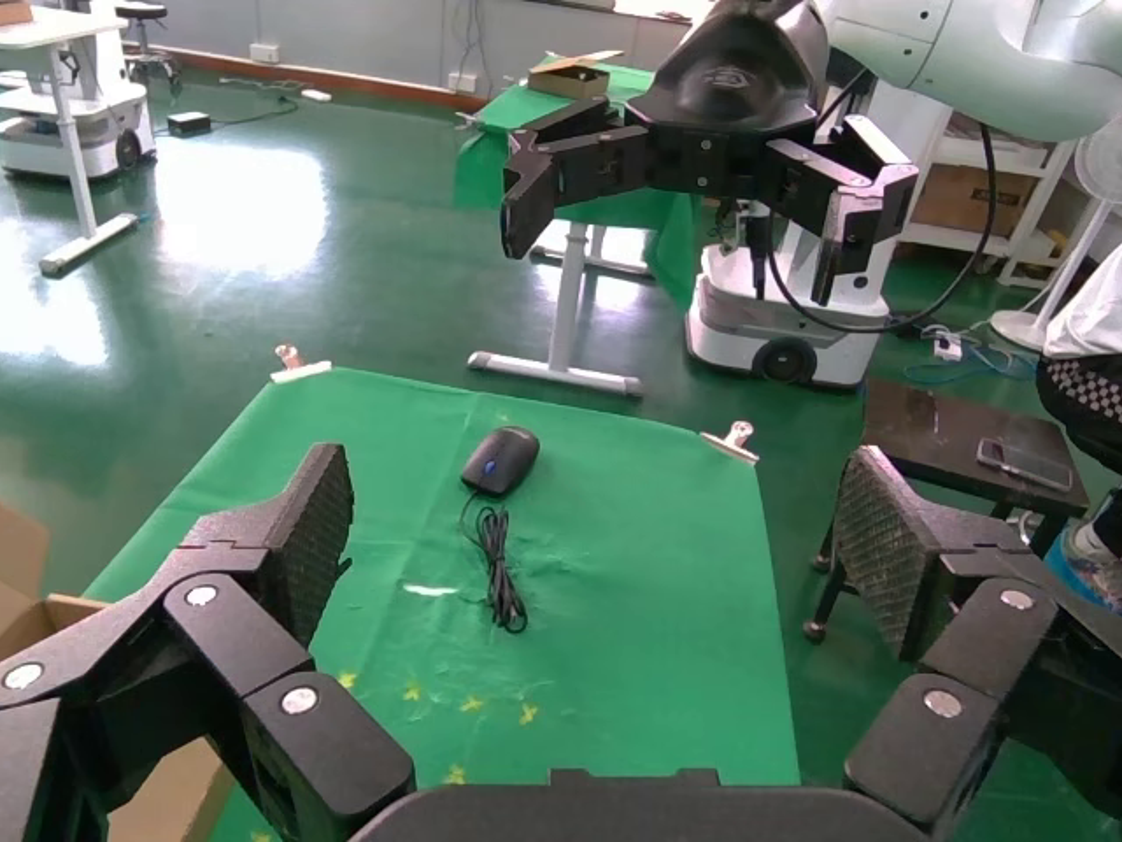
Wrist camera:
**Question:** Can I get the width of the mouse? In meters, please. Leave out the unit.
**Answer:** 0.063

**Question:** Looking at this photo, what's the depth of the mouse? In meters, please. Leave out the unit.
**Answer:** 0.810

